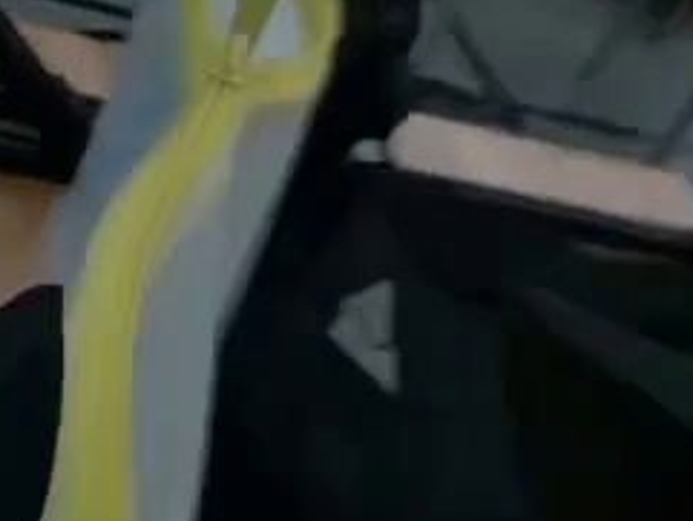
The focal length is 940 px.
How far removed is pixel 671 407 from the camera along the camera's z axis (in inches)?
3.20

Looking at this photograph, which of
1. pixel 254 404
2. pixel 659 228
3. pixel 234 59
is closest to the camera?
pixel 234 59

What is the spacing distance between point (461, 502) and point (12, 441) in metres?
0.358

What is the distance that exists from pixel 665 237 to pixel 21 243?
0.495m

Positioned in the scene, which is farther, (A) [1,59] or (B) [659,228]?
(B) [659,228]

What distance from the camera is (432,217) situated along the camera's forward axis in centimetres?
55.7

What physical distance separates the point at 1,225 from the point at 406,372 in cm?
23.6

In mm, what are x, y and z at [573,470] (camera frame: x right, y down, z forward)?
(21, 19, 95)

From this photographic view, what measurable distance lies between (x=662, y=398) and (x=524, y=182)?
2.300ft

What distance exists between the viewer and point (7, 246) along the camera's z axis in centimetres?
49.8

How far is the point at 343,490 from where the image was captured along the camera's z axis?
393 millimetres

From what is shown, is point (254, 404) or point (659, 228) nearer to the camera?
point (254, 404)

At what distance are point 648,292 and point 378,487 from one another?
277 mm

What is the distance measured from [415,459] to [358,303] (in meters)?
0.081

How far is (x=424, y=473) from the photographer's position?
42.1cm

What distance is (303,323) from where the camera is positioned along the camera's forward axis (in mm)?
446

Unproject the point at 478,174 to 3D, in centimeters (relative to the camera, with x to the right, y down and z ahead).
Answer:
(9.9, -6.8, 75.2)

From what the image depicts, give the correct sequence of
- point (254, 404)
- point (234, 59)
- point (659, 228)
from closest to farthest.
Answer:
point (234, 59) < point (254, 404) < point (659, 228)

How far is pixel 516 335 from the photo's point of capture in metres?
0.105

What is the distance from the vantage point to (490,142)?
802mm

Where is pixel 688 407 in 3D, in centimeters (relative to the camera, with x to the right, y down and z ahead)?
(2.7, 1.1, 8.2)

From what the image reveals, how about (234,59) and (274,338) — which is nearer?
(234,59)

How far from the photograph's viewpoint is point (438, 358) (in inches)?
18.77
